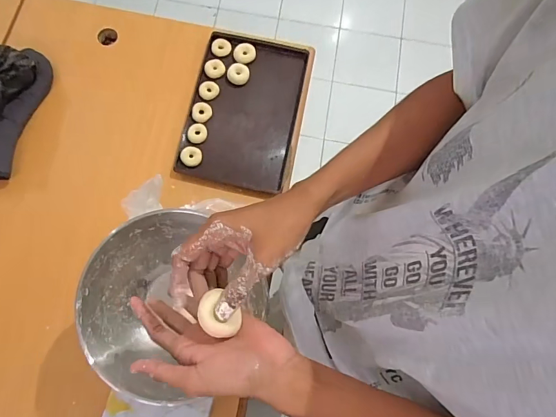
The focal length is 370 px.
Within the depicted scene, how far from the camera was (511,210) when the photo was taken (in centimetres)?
25.1

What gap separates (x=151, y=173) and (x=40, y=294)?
0.386 meters

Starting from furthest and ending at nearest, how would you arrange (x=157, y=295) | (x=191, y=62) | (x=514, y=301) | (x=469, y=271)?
(x=191, y=62) → (x=157, y=295) → (x=469, y=271) → (x=514, y=301)

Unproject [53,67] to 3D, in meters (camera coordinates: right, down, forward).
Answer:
(-0.508, -0.317, 0.789)

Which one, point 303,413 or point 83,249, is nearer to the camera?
point 303,413

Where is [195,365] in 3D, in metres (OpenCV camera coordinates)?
(-0.073, 0.138, 0.311)

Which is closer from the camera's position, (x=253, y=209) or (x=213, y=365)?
(x=213, y=365)

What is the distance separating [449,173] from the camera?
0.338 meters

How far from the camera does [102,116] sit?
842 millimetres

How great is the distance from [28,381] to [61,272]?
0.245 metres

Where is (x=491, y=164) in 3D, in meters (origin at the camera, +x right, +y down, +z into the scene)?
(0.145, -0.030, 0.280)

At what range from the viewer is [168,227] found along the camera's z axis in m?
0.562

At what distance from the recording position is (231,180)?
0.811m

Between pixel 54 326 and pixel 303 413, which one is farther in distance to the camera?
pixel 54 326

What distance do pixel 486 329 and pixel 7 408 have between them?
891mm

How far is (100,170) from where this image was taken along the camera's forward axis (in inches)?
33.25

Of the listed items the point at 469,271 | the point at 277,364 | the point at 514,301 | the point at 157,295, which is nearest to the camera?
the point at 514,301

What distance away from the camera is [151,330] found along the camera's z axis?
1.181 ft

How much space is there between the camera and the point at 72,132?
2.647ft

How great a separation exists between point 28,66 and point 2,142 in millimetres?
172

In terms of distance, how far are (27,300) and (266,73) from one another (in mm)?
766

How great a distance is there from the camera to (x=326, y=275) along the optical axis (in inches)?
17.53

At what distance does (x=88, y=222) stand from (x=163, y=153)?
0.250 metres
